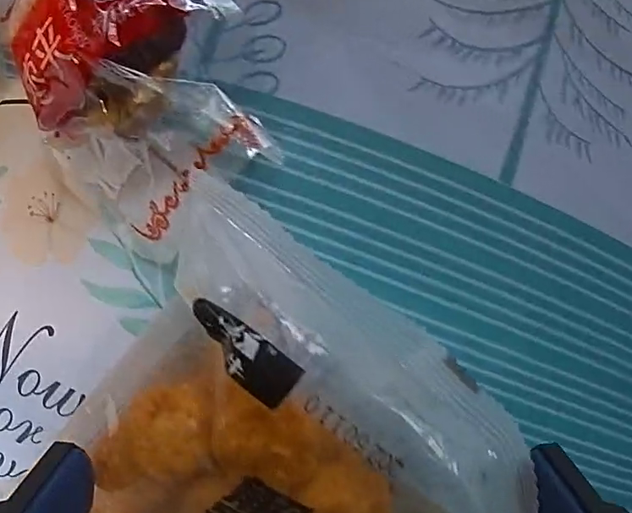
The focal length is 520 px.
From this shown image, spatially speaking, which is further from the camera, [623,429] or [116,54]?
[623,429]

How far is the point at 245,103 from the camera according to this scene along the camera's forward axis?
0.410ft

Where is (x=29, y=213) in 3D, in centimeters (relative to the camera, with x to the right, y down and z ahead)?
(-8.1, -1.4, 13.3)

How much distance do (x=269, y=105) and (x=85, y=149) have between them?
4.6 cm

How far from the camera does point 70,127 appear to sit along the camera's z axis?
0.363 ft

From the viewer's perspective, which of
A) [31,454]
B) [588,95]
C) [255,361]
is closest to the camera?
[255,361]

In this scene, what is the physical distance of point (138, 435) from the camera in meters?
0.098

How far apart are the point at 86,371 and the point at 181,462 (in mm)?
57

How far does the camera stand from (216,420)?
0.095 m

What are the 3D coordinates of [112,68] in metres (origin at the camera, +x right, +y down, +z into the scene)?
(-0.041, -0.040, 0.097)

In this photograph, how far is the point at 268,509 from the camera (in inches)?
3.82

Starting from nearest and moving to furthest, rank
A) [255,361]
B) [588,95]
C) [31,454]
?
1. [255,361]
2. [588,95]
3. [31,454]

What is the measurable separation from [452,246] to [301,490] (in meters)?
0.068

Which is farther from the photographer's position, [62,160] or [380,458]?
[62,160]

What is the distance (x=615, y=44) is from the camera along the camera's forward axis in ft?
0.379

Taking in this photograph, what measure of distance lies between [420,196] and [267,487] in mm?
75

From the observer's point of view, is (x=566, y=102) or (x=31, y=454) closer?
(x=566, y=102)

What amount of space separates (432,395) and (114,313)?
86 millimetres

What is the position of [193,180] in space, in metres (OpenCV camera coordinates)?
(-0.028, -0.018, 0.116)

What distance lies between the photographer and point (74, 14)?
0.092 m

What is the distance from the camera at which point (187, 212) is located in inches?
4.54

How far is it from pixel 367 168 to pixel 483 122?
0.031 metres

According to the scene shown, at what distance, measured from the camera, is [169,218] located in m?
0.117
